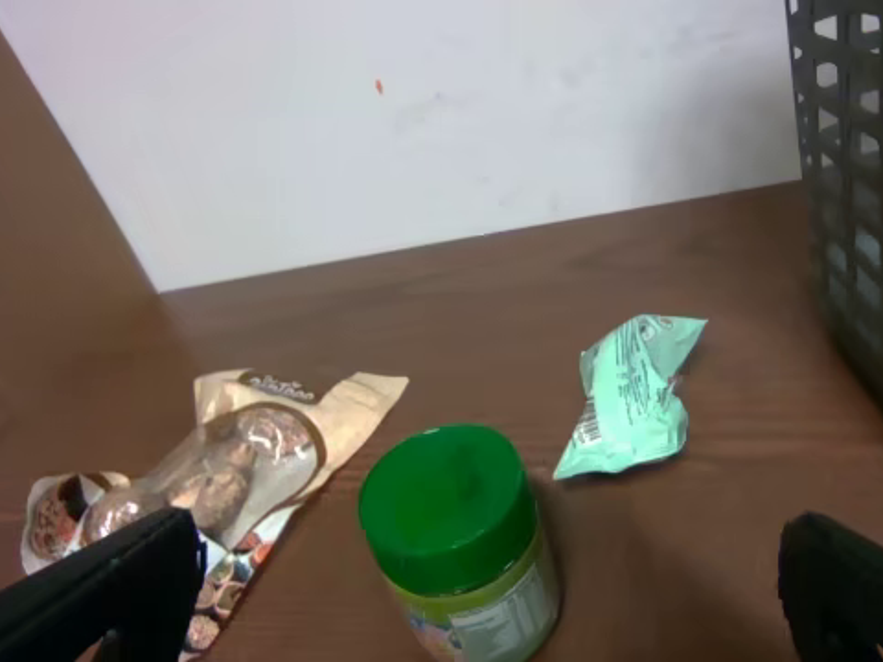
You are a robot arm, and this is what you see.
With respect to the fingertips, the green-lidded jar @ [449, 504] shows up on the left side of the frame.
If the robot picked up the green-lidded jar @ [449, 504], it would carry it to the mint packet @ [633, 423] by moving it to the right in the frame.
